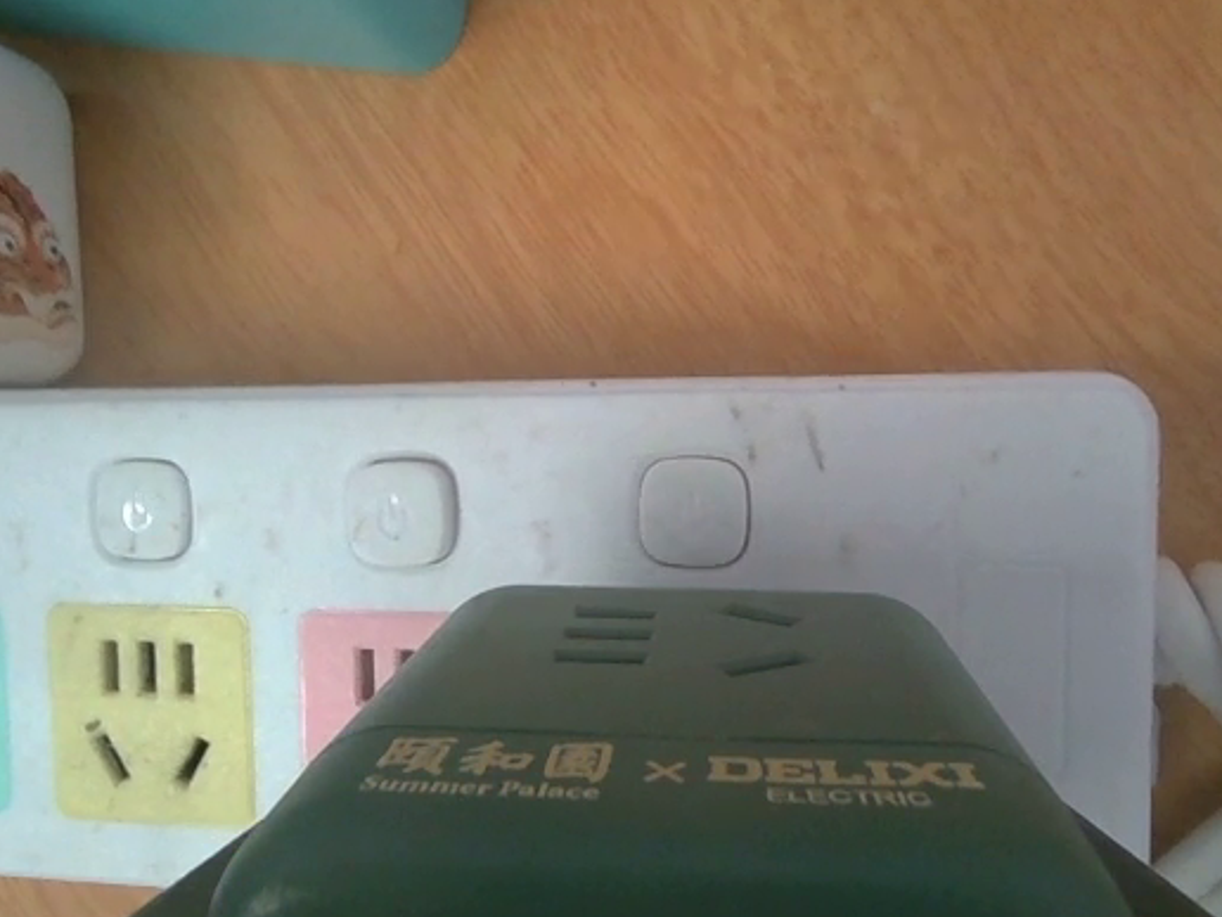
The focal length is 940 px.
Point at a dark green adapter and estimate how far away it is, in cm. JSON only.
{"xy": [633, 828], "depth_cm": 5.4}
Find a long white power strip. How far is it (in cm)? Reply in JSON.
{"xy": [174, 581], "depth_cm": 13.9}
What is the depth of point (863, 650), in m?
0.089
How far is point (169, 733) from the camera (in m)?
0.140
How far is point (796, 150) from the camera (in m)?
0.152
